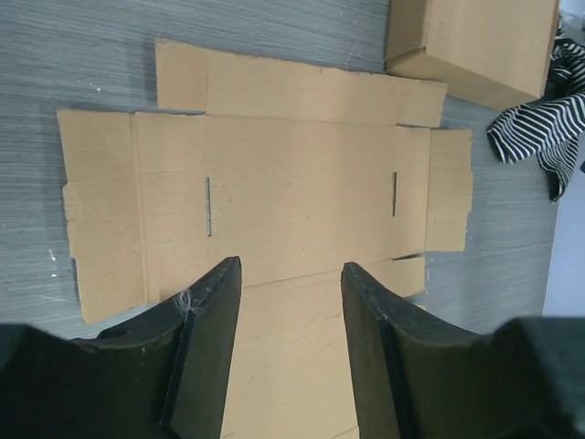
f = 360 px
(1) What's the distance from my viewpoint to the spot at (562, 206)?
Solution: Depth: 732 millimeters.
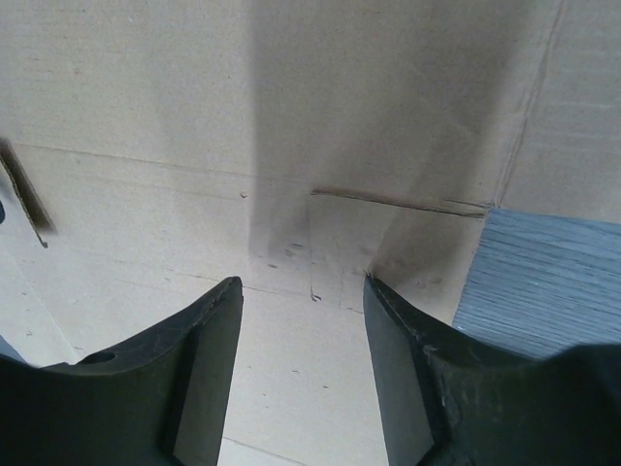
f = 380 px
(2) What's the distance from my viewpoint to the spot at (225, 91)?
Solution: Depth: 120 millimeters.
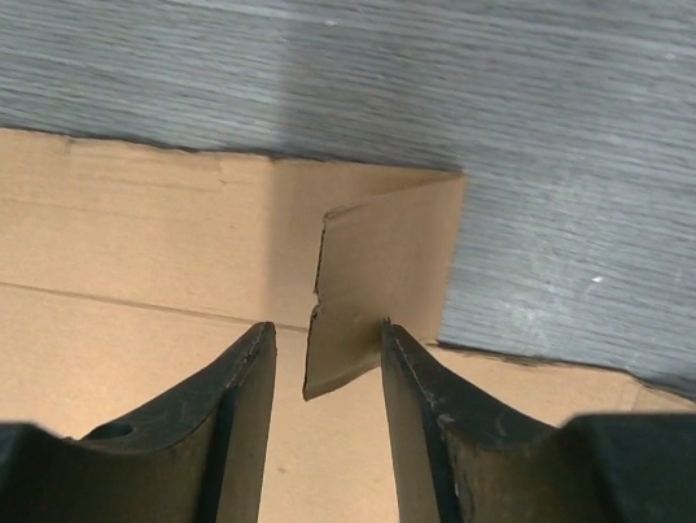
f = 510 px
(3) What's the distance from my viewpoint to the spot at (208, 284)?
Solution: Depth: 177 millimeters.
